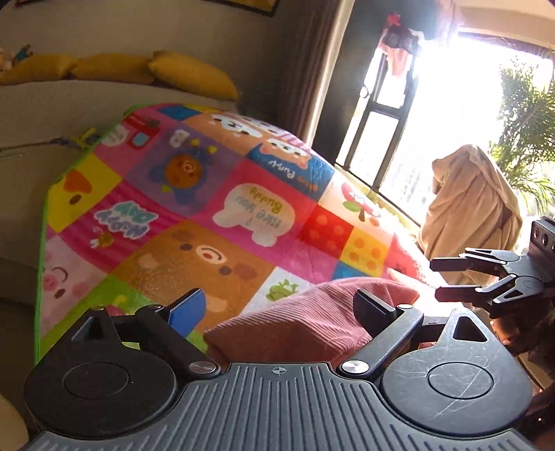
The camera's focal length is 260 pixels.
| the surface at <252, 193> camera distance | 547 millimeters. |
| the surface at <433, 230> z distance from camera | 955 millimeters. |
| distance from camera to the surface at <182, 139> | 549 millimeters. |
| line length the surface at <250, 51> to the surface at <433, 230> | 1224 millimeters. |
